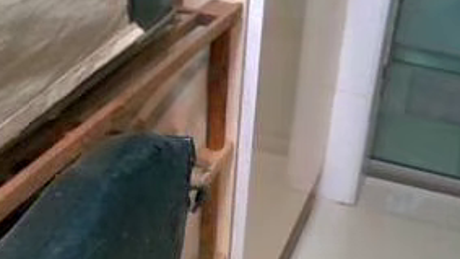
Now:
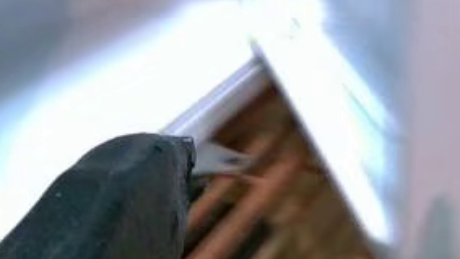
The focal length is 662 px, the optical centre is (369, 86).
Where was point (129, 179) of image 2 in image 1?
on the gripper
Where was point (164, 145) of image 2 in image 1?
on the gripper
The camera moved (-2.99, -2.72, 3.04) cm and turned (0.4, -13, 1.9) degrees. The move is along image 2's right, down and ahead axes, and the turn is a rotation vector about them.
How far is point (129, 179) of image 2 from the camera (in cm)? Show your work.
Match in image 1: it moves with the camera, so can't triangulate
Depth by eye ≈ 7.7 cm
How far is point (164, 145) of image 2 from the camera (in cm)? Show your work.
Match in image 1: it moves with the camera, so can't triangulate
Depth by eye ≈ 8.9 cm
